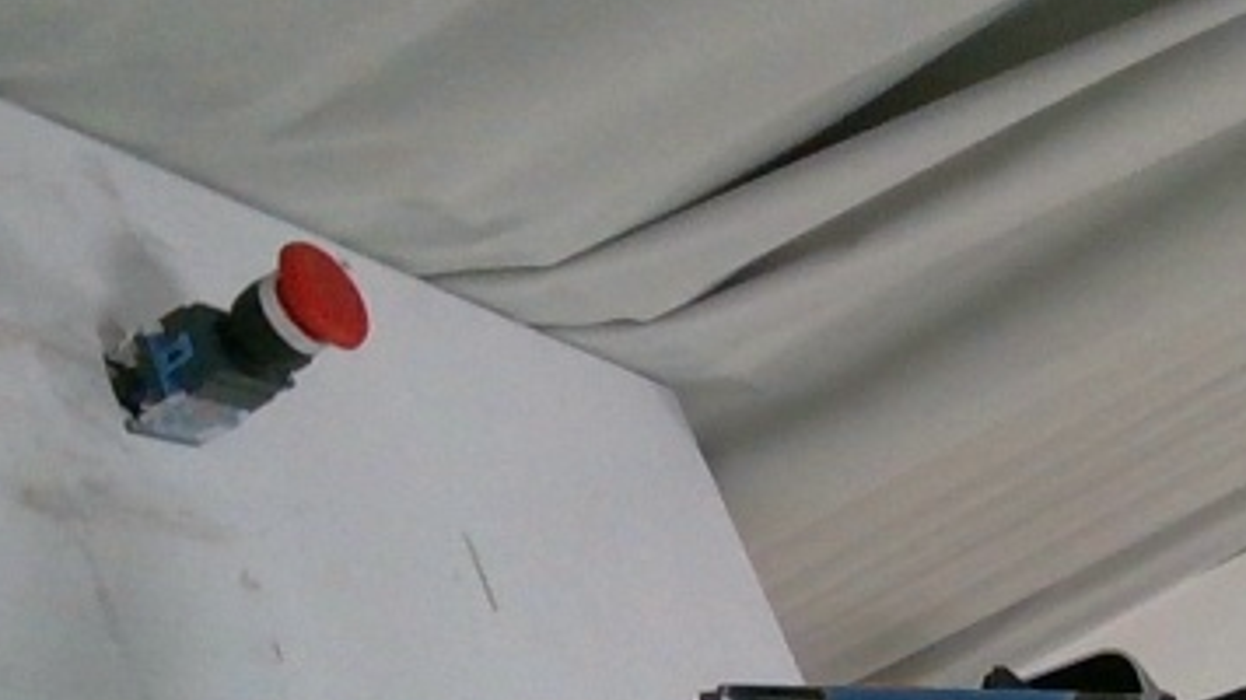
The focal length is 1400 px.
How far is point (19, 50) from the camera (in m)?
0.437
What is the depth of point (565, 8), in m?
0.516
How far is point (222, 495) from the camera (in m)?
0.476
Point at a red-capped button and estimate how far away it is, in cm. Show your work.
Pixel: (323, 299)
Edge pixels: (280, 256), (362, 337)
Span in pixels = √((362 − 280)² + (337 − 256)²) = 115 px
Physical span ≈ 3.6 cm
Depth = focal length × physical span ÷ span in pixels = 1400 × 3.6 ÷ 115 = 43.8 cm
